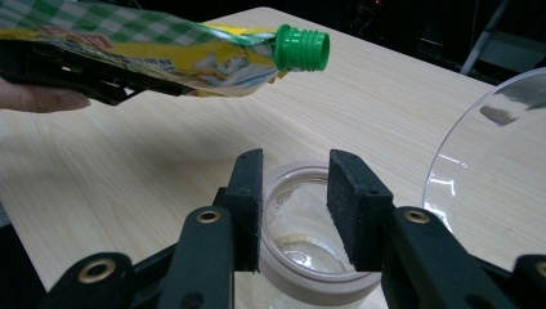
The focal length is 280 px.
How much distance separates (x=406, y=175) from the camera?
0.299m

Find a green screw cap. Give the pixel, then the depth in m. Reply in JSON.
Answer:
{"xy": [303, 48], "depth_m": 0.117}

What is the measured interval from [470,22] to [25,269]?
81.03 inches

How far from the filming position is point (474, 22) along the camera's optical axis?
5.016 feet

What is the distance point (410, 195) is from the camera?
0.280 meters

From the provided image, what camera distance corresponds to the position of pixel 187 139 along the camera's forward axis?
12.65 inches

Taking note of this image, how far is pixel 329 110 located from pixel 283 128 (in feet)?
0.251

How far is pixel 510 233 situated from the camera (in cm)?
25.3

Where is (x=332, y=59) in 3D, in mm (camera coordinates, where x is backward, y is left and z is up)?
(-492, -106, 166)

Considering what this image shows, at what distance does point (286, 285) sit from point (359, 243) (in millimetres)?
62

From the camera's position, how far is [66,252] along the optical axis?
219 millimetres

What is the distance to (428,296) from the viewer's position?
50 millimetres

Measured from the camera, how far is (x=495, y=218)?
0.265 metres

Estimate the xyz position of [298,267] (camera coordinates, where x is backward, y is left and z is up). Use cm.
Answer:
(-12.6, -1.1, -5.1)

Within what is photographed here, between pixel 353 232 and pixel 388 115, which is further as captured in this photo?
pixel 388 115

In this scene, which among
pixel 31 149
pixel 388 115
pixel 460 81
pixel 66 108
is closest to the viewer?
pixel 66 108

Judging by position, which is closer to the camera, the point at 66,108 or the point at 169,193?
the point at 66,108

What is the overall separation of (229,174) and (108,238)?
119 mm
